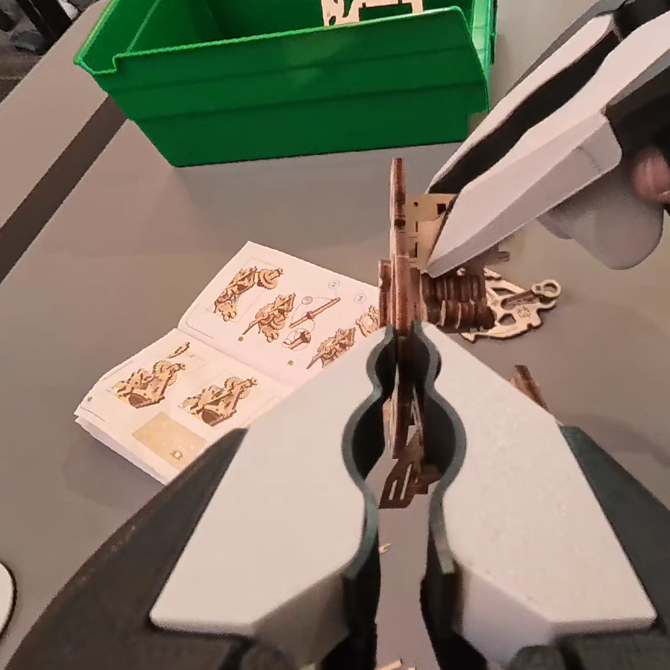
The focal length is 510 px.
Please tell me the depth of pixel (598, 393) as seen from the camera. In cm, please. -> about 26.6 centimeters
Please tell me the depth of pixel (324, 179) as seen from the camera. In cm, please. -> about 43.5 centimeters
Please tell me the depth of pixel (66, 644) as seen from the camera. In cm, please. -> about 6.3 centimeters
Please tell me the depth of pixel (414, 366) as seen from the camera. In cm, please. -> about 12.4 centimeters
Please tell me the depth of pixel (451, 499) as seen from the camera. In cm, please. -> about 7.6 centimeters
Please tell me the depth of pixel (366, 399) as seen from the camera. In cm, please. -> about 10.2 centimeters
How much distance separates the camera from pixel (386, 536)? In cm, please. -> about 26.1 centimeters
